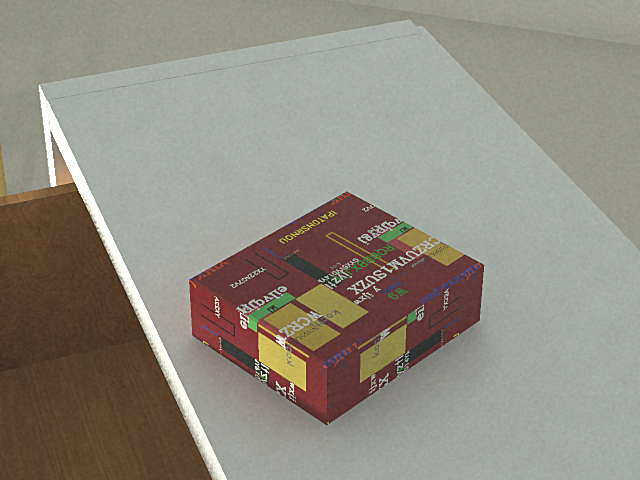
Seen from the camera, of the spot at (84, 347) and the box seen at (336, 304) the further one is the spot at (84, 347).
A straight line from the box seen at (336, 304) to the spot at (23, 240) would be two hundred forty-eight millimetres long.
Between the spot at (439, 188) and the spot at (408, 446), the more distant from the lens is the spot at (439, 188).
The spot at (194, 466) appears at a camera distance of seven hundred fourteen millimetres.
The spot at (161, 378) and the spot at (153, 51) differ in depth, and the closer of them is the spot at (161, 378).
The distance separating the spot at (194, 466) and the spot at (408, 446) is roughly two hundred nineteen millimetres.
